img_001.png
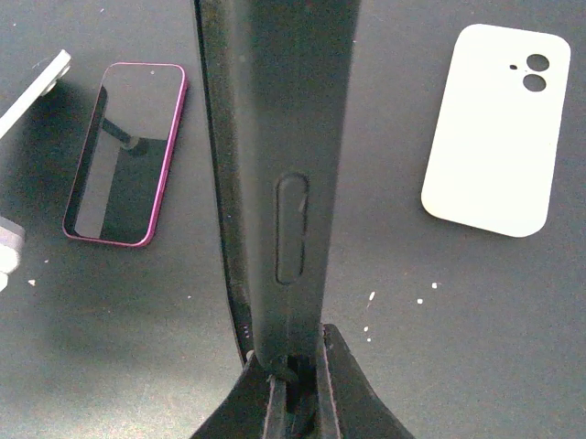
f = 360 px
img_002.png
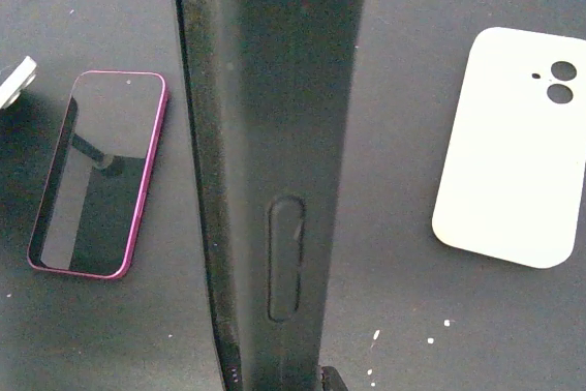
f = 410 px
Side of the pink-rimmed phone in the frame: left.
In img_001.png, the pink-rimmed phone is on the left.
